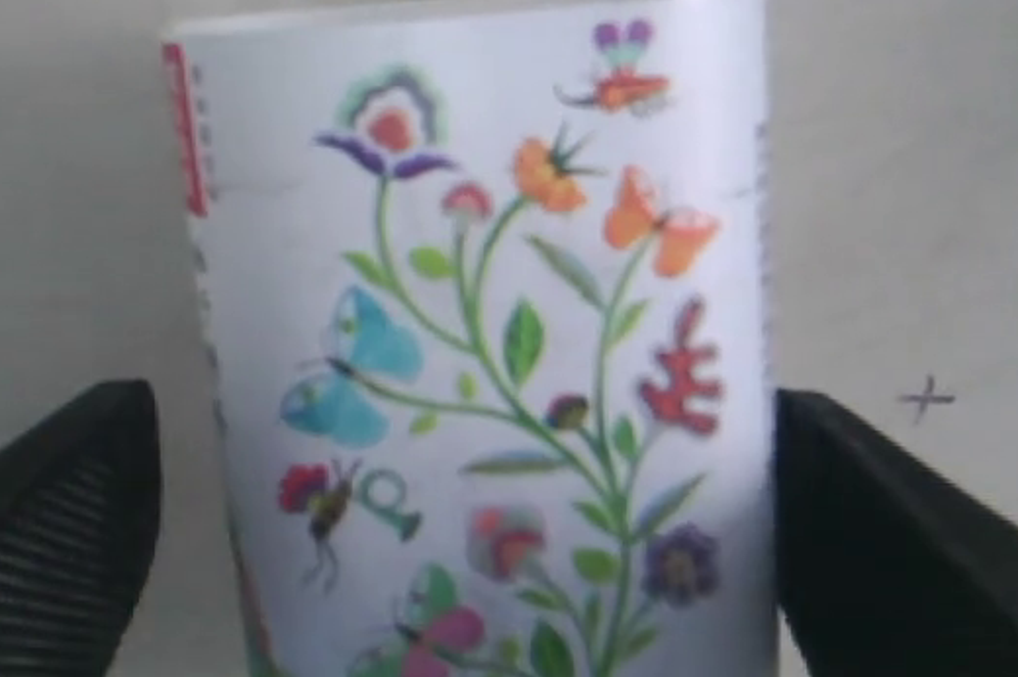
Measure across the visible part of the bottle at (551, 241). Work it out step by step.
Actual size: about 5.5 cm
Edge pixels: (195, 247), (761, 238)
Apparent size = sqrt((761 - 195)^2 + (247 - 238)^2) = 566 px
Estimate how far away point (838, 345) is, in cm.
16.3
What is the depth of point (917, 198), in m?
0.159
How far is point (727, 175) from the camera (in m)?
0.091
